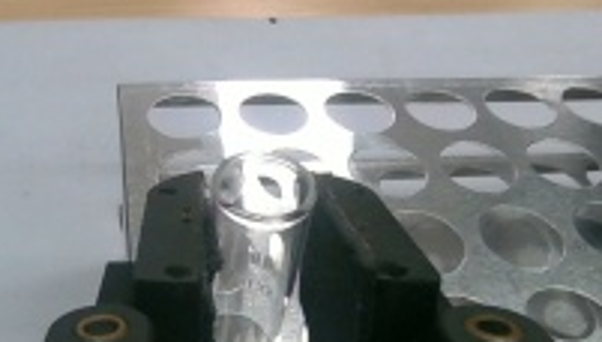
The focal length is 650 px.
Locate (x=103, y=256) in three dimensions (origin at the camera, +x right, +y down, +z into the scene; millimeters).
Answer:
(-70, 30, 223)

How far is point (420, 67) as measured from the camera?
1.131 feet

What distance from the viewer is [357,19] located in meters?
0.372

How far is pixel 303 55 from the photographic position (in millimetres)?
338

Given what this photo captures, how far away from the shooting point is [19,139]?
0.261 metres

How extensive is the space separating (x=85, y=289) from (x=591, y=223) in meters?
0.150

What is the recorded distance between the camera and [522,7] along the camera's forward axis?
1.468 ft

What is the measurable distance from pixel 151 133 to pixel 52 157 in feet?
0.374

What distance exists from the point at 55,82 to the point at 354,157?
183 millimetres

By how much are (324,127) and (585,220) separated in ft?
0.211

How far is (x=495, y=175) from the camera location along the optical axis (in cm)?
16.9

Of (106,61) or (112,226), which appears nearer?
(112,226)

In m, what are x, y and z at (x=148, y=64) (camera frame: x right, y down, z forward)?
(-0.075, -0.052, 0.314)

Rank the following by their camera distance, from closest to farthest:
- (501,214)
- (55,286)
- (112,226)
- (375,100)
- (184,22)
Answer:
(501,214) → (375,100) → (55,286) → (112,226) → (184,22)

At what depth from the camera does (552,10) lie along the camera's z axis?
1.477 feet

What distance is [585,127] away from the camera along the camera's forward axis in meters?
0.191

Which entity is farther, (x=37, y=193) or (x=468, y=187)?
(x=37, y=193)

